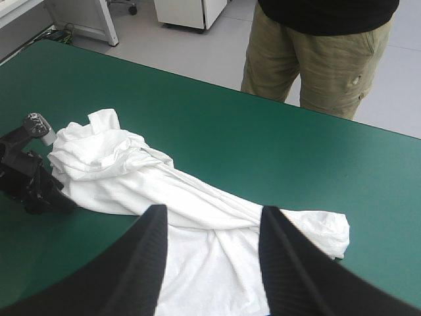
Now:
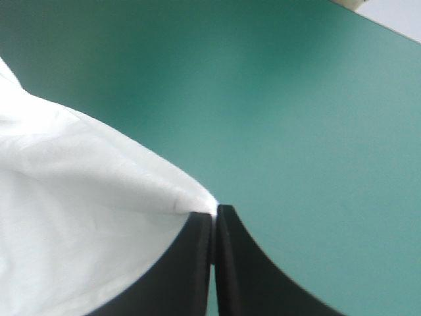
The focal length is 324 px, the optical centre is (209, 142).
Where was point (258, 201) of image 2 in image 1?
hidden
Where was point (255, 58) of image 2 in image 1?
[258, 154]
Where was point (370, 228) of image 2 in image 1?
[348, 266]
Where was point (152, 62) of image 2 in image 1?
[189, 165]
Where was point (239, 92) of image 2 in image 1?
[246, 177]
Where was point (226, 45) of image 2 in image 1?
[238, 148]
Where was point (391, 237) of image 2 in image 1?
[366, 273]
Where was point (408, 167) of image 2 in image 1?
[379, 220]
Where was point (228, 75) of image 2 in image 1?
[239, 167]
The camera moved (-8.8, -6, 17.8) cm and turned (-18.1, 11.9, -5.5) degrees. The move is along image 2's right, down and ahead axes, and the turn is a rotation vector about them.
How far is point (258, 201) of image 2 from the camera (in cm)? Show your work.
Same point in image 1: hidden, so can't triangulate
Depth by eye ≈ 34.2 cm
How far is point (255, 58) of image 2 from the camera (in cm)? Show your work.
Same point in image 1: (258, 154)
Lens distortion: small
Without the rotation = (258, 154) rotated by (18.1, -11.9, 5.5) degrees = (194, 51)
Disparity in x = 194 − 255 = -61 px
Pixels from centre = 194 − 209 = -15 px
Depth = (focal length × move right − pixels from centre × move ahead) ÷ disparity = (324 × (-8.8) − (-15) × 17.8) ÷ (-61) = (-2851.2 − (-267)) ÷ (-61) = -2584.2 ÷ (-61) = 42.4 cm
